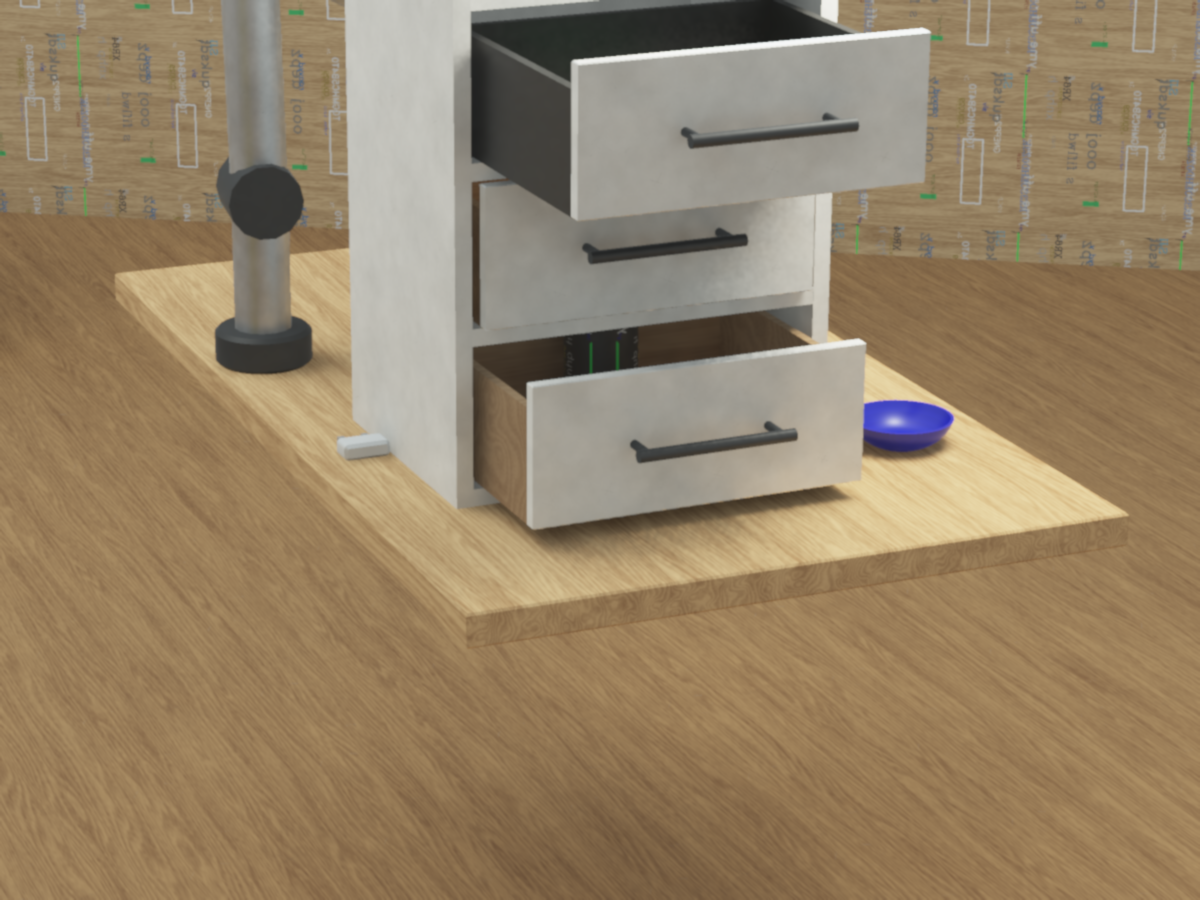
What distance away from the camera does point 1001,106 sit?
5756mm

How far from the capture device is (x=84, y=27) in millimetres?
5965

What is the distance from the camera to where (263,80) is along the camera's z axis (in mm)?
3103

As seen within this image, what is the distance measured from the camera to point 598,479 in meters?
2.76

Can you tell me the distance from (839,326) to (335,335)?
2.27 m

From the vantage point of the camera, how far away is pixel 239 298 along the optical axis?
317.9 centimetres

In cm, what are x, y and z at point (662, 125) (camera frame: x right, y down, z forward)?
(4.8, -24.9, 258.2)

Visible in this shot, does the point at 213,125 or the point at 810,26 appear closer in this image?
the point at 810,26

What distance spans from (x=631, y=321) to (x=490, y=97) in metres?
0.25

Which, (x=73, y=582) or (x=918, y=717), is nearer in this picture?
(x=918, y=717)

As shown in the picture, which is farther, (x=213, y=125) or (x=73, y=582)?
(x=213, y=125)

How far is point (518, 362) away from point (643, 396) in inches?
10.30

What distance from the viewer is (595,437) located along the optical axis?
9.001ft

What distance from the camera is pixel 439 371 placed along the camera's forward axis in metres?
2.83

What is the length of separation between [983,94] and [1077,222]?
27.7 centimetres

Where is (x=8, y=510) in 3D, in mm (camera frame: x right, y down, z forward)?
(-815, 83, 4642)

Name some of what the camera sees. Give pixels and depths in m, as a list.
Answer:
- bowl [904,424]: 3.029 m

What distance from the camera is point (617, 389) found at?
107.80 inches
